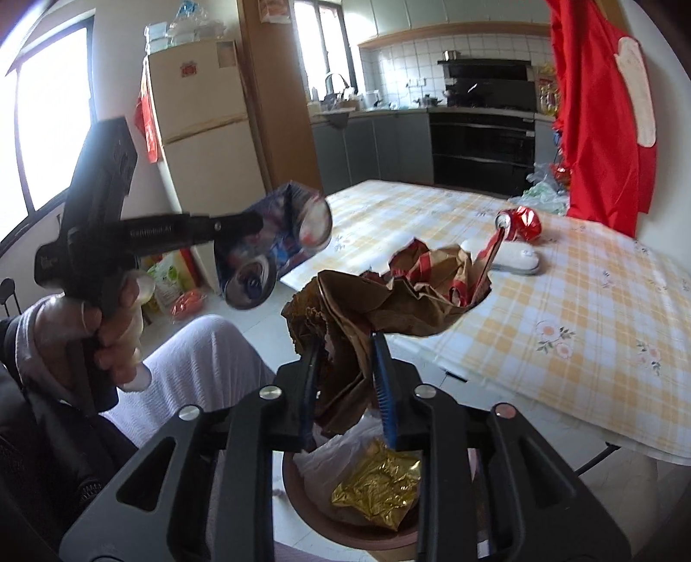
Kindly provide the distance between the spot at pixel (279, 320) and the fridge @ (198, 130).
98.1 centimeters
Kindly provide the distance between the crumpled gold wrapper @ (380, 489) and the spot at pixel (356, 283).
34.4 centimeters
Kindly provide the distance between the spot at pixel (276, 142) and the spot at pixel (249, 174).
22.2 centimeters
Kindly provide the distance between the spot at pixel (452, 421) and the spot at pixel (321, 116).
178.6 centimeters
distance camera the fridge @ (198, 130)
96.7 centimeters
